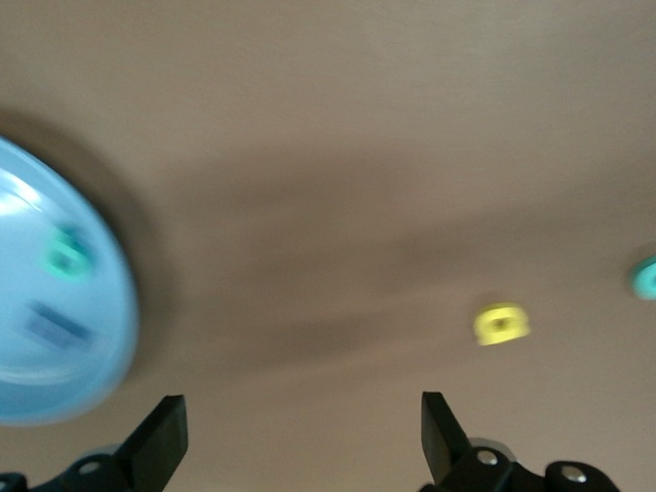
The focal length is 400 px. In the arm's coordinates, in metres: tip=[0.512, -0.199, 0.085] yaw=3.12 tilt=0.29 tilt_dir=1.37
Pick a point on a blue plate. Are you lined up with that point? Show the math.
Blue plate: pixel (69, 306)
Where the gripper would land: (322, 295)
Gap right in the image ≈ -0.164 m
Gap up in the image ≈ -0.007 m
Image right, in the arm's axes = (cos(yaw), sin(yaw)) = (cos(3.12), sin(3.12)) = (-1.000, 0.022)
Image up, in the arm's axes = (-sin(yaw), cos(yaw)) = (-0.022, -1.000)
Move = gap right · image right + gap up · image up = -0.164 · (-1.000, 0.022) + (-0.007) · (-0.022, -1.000) = (0.164, 0.003) m
Target = tip + move = (0.512, -0.199) + (0.164, 0.003) = (0.676, -0.196) m
Length of the move = √(0.164² + 0.003²) = 0.164 m
Lined up (within 0.02 m)? 0.164 ≥ 0.02, so no
